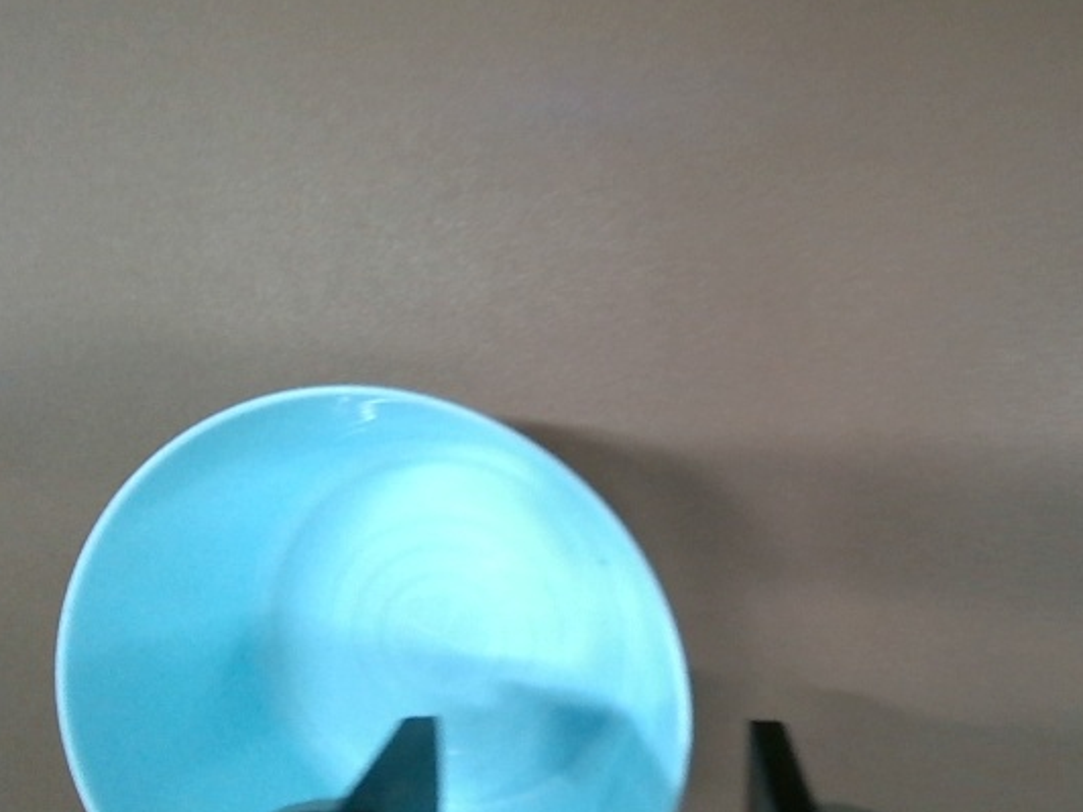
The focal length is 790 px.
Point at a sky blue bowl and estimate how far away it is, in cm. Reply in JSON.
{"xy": [363, 613], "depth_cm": 18.2}
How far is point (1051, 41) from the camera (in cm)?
16.4
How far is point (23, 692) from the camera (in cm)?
19.6
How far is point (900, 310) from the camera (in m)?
0.172
